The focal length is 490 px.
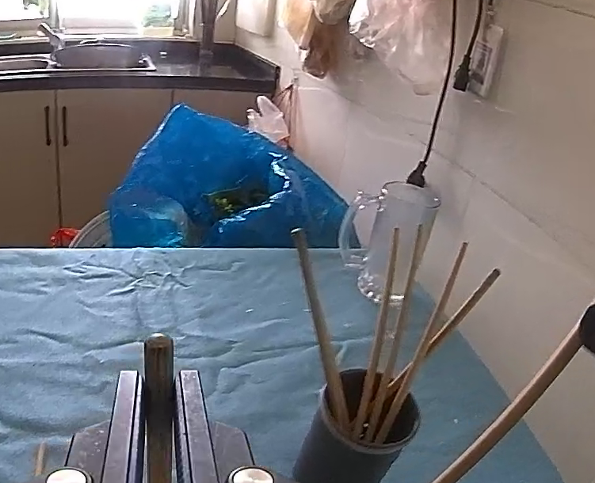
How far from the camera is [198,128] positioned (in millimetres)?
876

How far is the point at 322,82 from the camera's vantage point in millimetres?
1258

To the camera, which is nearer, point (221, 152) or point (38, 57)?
point (221, 152)

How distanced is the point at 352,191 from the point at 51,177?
0.97 metres

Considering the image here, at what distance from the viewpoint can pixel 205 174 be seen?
92.7 cm

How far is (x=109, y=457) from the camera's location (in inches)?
3.12

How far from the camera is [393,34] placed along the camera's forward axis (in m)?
0.78

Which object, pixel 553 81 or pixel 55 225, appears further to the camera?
pixel 55 225

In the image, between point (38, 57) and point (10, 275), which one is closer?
point (10, 275)

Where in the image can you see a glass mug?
(377,224)

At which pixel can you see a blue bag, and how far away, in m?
[219,188], 0.963 m

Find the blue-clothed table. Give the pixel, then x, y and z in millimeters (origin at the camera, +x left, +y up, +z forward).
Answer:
(22,348), at (279, -113, 435)

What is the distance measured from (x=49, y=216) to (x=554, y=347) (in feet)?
4.92

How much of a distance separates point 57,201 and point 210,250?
3.399ft

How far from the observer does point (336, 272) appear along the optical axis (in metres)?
0.71

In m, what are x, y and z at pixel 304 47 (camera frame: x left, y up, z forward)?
(-0.037, 0.459, 1.106)

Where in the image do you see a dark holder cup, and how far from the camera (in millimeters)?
(352, 461), 328 millimeters

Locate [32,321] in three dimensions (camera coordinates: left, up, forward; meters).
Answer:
(0.289, -0.089, 0.474)

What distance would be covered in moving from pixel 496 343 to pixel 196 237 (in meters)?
0.57

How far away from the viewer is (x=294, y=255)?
72.9 centimetres

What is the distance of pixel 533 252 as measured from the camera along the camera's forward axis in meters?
0.65
